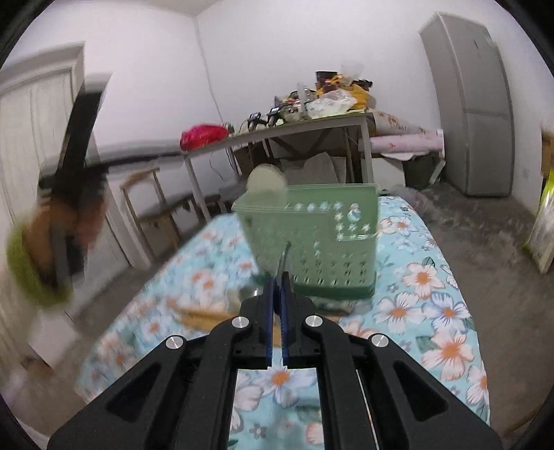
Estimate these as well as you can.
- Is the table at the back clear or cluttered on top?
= Cluttered with items
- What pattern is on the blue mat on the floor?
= It has a pattern of flowers.
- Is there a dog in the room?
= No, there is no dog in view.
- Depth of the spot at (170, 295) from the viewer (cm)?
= 33.6
